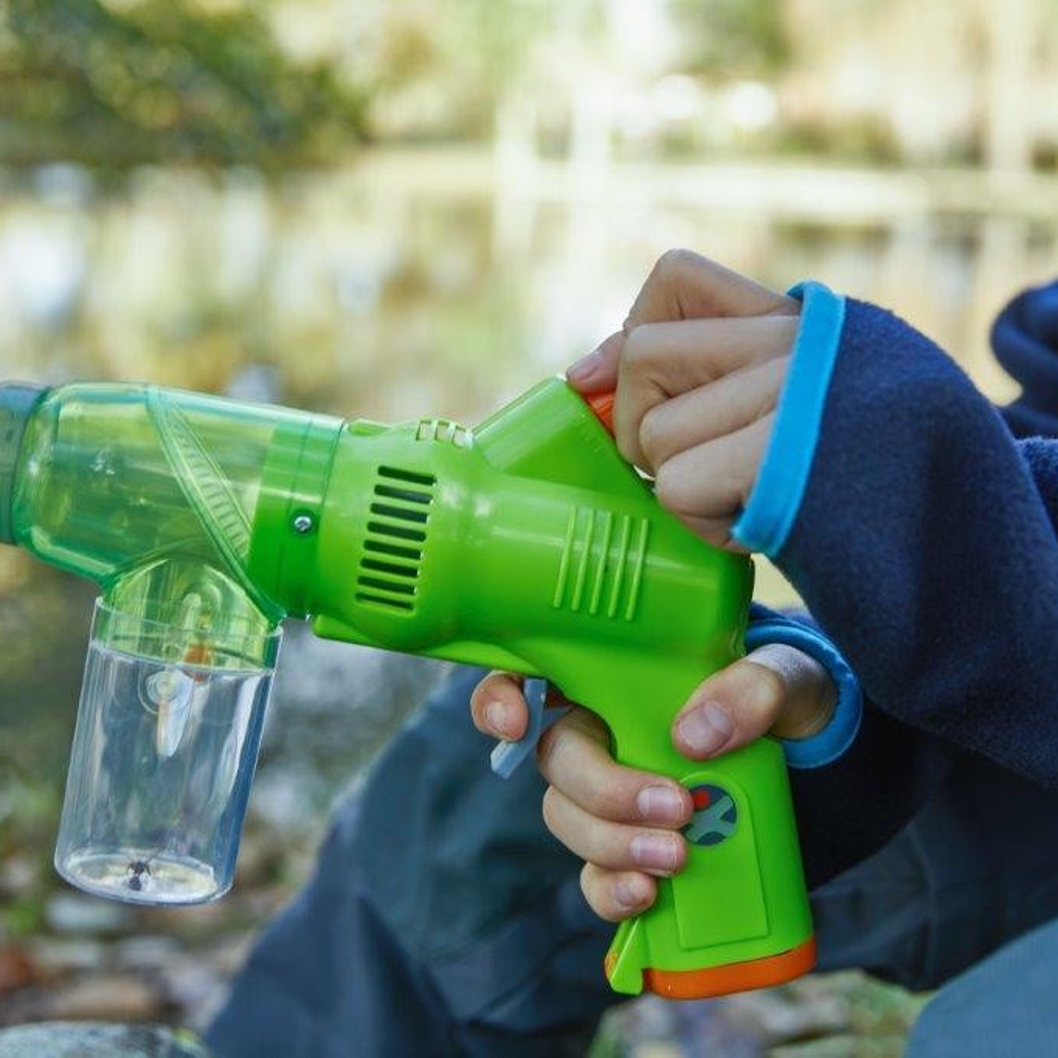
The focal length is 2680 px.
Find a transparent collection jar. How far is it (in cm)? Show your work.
Location: (163, 753)
Edge pixels: (134, 903), (191, 604)
Size in pixels = √((191 − 134)² + (903 − 604)²) = 304 px
Actual size ≈ 7.8 cm
Distance from the camera = focal length × actual size ÷ size in pixels = 2680 × 7.8 ÷ 304 = 68.8 cm
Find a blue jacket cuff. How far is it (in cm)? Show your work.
Location: (795, 424)
Edge pixels: (760, 551), (827, 287)
Size in pixels = √((827 − 760)² + (551 − 287)²) = 272 px
Actual size ≈ 6.3 cm
Distance from the camera = focal length × actual size ÷ size in pixels = 2680 × 6.3 ÷ 272 = 62.1 cm
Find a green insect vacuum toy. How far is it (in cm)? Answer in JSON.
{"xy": [362, 577], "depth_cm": 67.2}
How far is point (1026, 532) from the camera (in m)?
0.63
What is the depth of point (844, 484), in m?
0.61
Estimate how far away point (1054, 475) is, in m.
0.66
